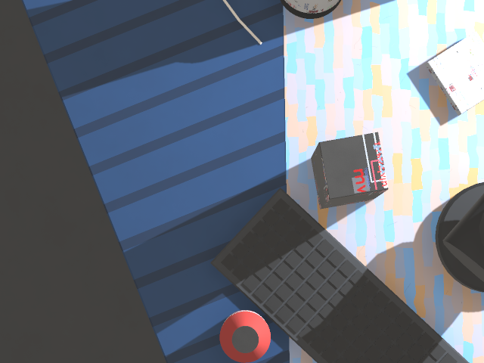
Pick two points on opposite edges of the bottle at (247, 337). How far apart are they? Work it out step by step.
Actual span ≈ 5.9 cm
Endpoints: (222, 325), (268, 348)
Span in the image = sqrt((268 - 222)^2 + (348 - 325)^2) = 51 px
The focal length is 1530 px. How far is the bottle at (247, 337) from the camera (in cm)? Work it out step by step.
Distance = focal length * actual span / span in the image = 1530 * 5.9 / 51 = 177.0 cm
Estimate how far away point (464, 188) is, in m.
1.948
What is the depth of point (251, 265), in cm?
192.5
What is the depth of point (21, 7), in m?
2.588
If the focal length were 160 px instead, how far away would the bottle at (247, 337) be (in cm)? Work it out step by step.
Distance = focal length * actual span / span in the image = 160 * 5.9 / 51 = 18.5 cm
